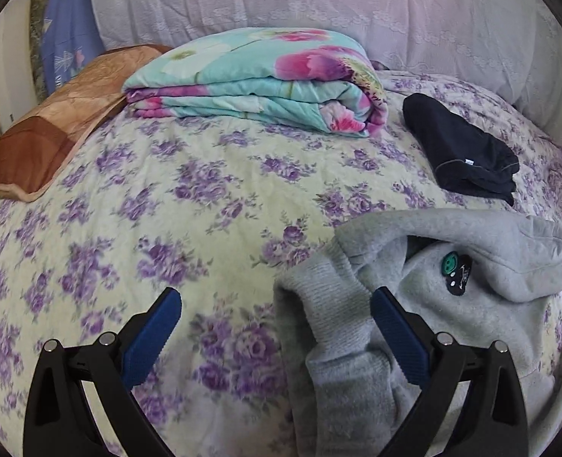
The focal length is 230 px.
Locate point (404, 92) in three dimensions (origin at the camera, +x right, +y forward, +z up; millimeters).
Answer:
(333, 482, 360)

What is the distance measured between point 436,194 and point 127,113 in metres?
0.53

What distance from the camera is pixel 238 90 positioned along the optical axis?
0.968ft

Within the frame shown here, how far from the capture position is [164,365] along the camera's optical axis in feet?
0.39

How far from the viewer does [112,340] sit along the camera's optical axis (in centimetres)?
5.9

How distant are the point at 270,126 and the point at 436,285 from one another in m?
0.28

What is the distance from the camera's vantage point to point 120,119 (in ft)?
1.02

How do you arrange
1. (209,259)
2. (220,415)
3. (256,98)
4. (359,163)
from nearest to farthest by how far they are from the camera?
(220,415) < (209,259) < (359,163) < (256,98)

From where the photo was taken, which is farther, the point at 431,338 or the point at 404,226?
the point at 404,226

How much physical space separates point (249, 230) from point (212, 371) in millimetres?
115

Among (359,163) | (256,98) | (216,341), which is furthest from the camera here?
(256,98)

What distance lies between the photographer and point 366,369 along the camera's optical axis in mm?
98

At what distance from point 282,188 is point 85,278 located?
0.20m

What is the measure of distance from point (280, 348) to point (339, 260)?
0.240 ft

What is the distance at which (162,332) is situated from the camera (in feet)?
0.28

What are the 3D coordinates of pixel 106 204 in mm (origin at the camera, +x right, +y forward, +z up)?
(-185, 197, 25)

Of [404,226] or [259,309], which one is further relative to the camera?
[259,309]

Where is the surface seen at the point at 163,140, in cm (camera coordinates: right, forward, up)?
(-16.1, 27.7, 12.1)

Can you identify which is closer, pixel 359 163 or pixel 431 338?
pixel 431 338

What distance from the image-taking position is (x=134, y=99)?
0.32 m

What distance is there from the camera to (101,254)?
0.16 meters

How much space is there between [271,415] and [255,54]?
0.43 metres

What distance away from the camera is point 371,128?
30.2 cm
